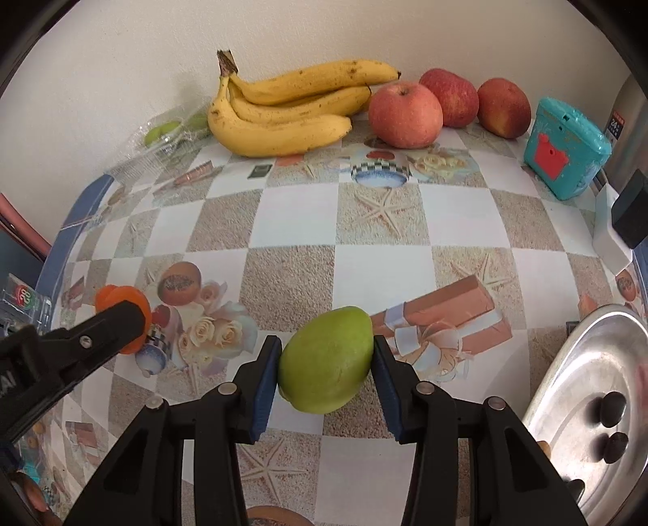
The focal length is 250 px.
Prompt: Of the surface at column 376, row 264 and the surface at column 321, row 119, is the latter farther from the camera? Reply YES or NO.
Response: YES.

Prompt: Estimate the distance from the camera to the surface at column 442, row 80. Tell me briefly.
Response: Roughly 17.7 cm.

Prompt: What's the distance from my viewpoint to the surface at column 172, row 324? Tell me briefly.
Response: It's about 16.5 cm away.

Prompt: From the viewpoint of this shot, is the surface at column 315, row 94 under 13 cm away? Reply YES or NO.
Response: NO.

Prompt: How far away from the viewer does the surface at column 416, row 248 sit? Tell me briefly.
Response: 15.7 cm.

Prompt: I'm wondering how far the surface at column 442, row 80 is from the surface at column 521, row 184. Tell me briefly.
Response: approx 13.6 cm

